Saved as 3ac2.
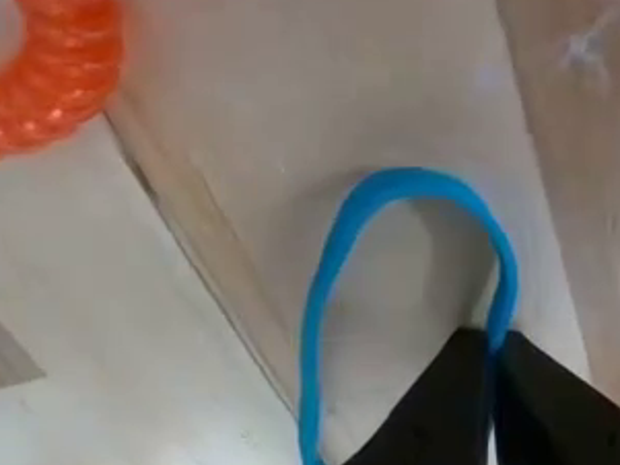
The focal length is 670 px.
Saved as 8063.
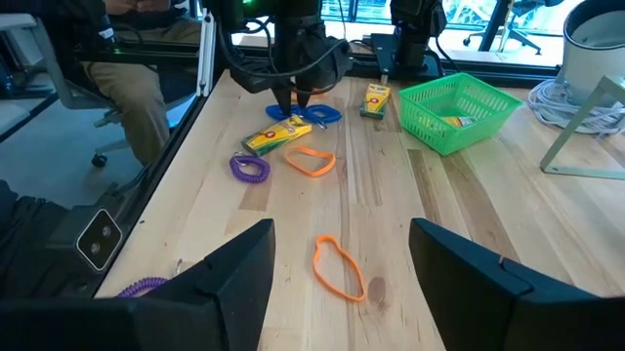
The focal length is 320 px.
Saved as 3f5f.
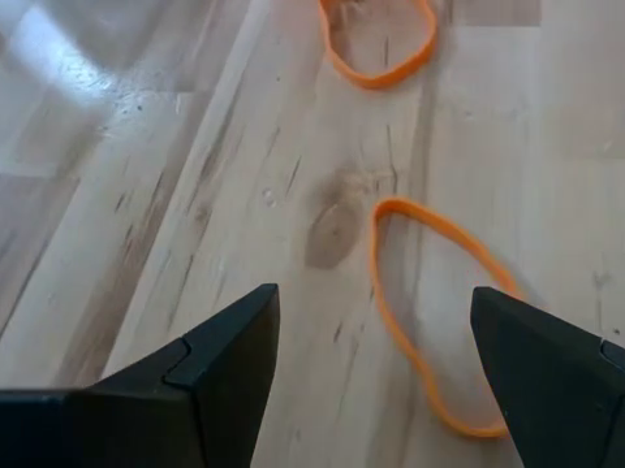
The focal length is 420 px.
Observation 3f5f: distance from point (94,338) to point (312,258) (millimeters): 78
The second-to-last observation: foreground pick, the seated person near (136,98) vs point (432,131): point (432,131)
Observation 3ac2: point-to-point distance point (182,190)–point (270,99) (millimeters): 20
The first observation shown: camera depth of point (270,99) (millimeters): 86
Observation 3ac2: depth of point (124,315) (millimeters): 113
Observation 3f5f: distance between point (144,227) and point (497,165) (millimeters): 129
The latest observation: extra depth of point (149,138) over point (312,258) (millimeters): 40
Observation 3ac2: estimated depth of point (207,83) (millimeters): 86
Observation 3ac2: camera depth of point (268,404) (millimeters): 123
